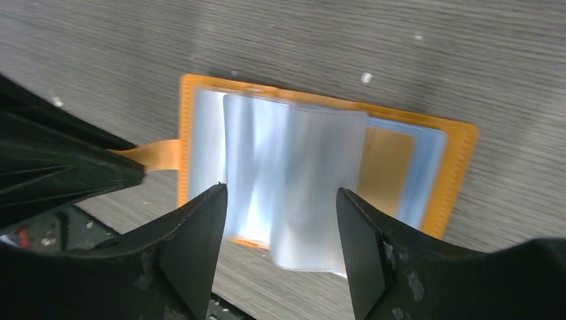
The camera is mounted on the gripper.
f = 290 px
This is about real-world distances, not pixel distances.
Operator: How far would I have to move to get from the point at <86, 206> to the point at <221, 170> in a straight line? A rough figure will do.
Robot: roughly 20 cm
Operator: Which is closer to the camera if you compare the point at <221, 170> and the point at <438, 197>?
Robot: the point at <438, 197>
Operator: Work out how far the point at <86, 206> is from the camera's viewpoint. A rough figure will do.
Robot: roughly 28 cm
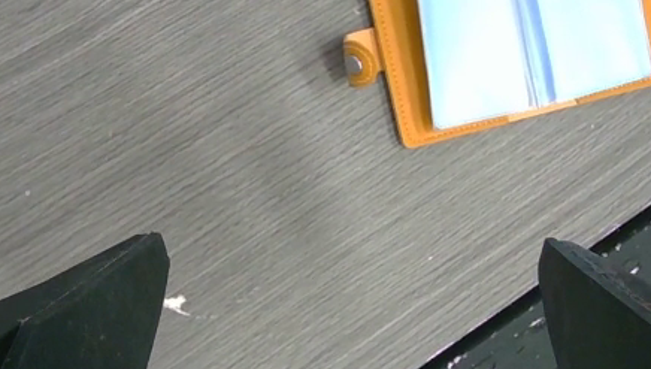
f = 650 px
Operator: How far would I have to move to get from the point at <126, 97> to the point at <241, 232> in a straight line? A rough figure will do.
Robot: roughly 8 cm
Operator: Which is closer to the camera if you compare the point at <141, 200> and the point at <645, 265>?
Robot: the point at <141, 200>
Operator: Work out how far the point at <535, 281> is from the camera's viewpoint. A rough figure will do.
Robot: roughly 35 cm
